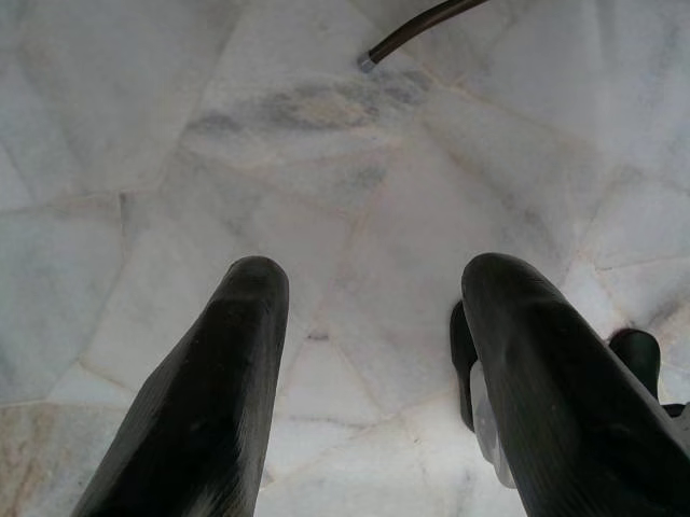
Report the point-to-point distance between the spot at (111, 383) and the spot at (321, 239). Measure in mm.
The distance is about 407mm.
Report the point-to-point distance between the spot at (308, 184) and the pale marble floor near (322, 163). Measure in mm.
The distance is about 40mm.
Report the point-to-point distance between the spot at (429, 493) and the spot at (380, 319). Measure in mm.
The distance is about 265mm.
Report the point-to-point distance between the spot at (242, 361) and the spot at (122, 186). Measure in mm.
The distance is about 742mm.
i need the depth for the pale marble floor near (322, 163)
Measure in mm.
Somewhere near 674mm.
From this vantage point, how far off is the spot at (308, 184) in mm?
Its depth is about 675mm.
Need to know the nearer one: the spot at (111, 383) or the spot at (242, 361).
The spot at (242, 361) is in front.
